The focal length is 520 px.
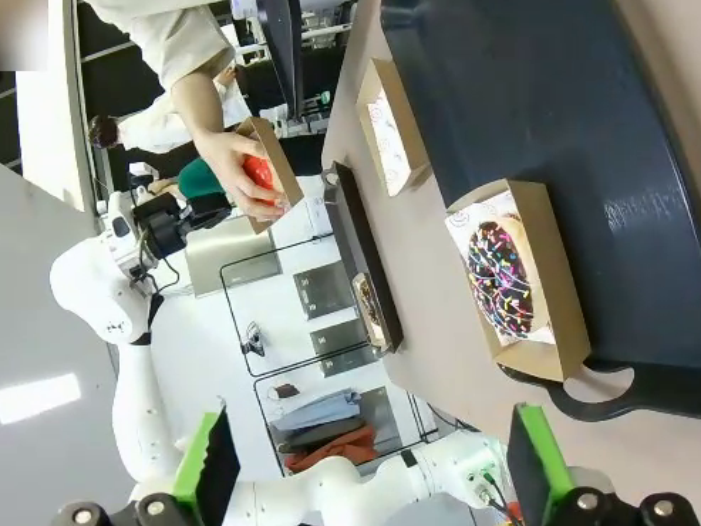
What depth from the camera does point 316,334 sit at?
4442 millimetres

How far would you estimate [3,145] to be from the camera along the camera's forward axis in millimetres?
3991

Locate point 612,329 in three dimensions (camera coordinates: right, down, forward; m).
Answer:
(0.170, 0.042, 0.305)

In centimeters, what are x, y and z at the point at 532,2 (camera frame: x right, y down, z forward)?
(11.3, -16.6, 28.4)

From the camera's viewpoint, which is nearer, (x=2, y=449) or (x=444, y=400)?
(x=444, y=400)

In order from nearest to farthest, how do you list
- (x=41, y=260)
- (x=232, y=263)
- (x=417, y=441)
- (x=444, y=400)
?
1. (x=444, y=400)
2. (x=41, y=260)
3. (x=417, y=441)
4. (x=232, y=263)

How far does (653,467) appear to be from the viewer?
0.941 ft

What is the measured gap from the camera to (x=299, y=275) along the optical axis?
4.545 meters

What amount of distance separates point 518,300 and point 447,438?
793mm

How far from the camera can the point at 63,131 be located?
402.9 cm

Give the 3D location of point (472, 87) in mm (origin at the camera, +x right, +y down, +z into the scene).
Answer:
(99, -143, 396)

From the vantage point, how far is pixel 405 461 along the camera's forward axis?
1038 millimetres

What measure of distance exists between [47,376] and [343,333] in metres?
2.484

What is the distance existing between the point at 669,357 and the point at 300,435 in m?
4.111

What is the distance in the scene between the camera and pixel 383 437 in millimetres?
4136

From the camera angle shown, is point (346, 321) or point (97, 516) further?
point (346, 321)

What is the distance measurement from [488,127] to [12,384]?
2.909 meters

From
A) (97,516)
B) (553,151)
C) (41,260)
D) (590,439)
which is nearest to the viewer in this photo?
(97,516)

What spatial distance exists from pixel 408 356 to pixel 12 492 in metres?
2.311

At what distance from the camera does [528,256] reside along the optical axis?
1.089 ft

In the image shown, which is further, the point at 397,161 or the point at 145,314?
the point at 145,314

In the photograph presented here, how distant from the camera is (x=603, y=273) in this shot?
0.301 metres

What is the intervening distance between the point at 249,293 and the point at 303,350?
2.276 feet
